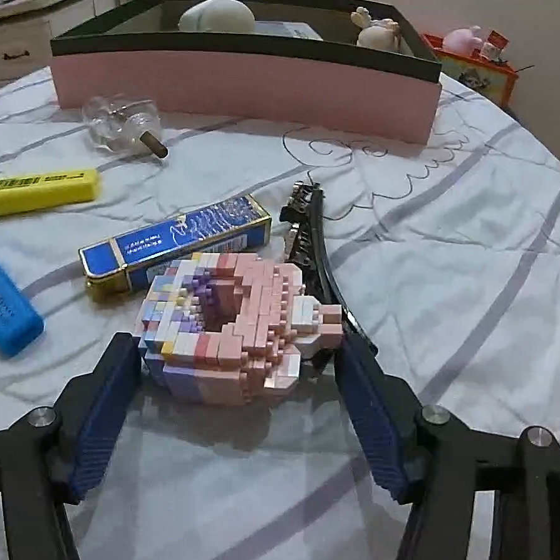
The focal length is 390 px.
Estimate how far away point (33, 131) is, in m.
0.241
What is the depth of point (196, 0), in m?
0.388
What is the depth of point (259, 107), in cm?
24.1
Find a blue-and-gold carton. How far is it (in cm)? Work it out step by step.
Pixel: (174, 247)
Endpoints: (86, 277), (269, 215)
Size in pixels = √((269 - 86)² + (277 - 215)²) = 193 px
Actual size ≈ 7.7 cm
Distance from the camera = focal length · actual size / size in pixels = 390 · 7.7 / 193 = 15.6 cm
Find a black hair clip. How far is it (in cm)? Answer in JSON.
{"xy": [315, 247], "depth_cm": 15.1}
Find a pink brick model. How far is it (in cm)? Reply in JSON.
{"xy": [230, 328], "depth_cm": 10.5}
